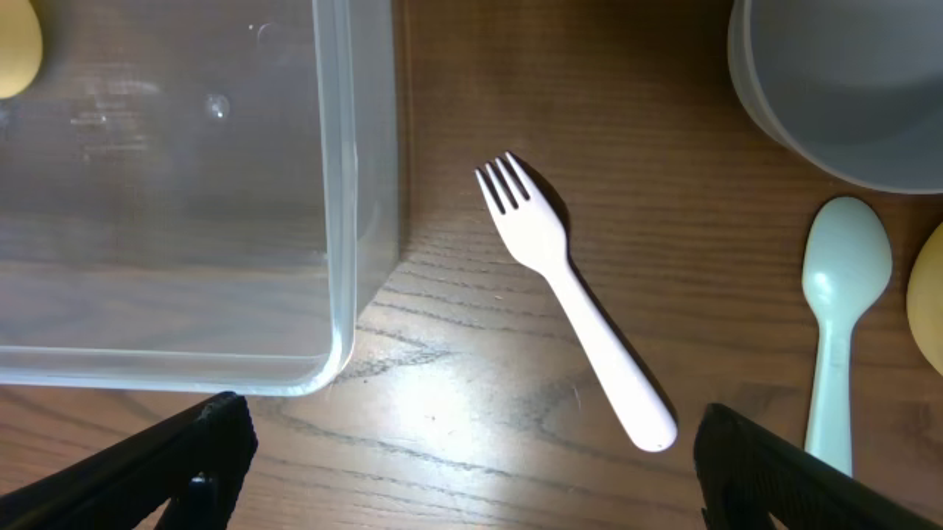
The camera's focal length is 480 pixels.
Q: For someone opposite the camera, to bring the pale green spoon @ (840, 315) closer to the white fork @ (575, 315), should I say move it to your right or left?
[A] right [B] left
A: A
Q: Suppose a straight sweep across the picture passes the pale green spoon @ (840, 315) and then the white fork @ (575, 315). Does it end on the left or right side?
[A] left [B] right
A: A
